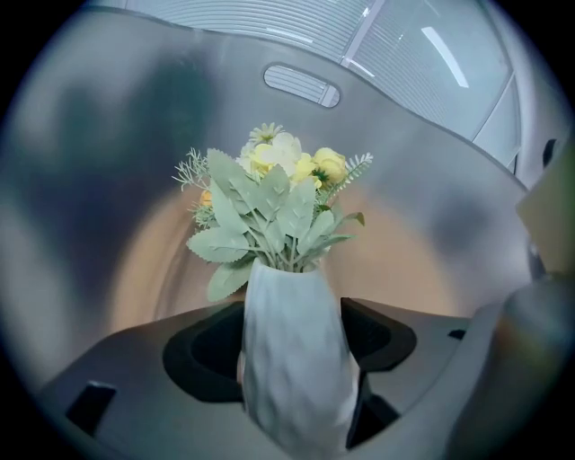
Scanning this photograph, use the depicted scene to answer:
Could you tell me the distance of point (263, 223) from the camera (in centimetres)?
9.9

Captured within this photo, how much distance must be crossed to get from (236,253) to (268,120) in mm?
661

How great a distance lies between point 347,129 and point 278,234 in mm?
724

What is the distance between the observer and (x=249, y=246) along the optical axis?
100mm

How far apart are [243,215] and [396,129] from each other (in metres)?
0.880

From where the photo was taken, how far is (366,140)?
0.565m

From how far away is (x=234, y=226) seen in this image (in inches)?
3.88

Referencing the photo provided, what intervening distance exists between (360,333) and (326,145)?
2.419 ft

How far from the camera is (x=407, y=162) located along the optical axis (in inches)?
23.37

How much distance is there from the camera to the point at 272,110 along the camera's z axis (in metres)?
0.474

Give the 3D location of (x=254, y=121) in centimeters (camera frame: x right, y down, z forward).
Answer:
(-15.5, -49.5, 50.3)

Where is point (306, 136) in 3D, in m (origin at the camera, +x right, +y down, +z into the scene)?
(0.084, -0.455, 0.565)

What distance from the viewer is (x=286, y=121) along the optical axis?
0.520m

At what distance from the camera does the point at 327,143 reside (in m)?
0.583
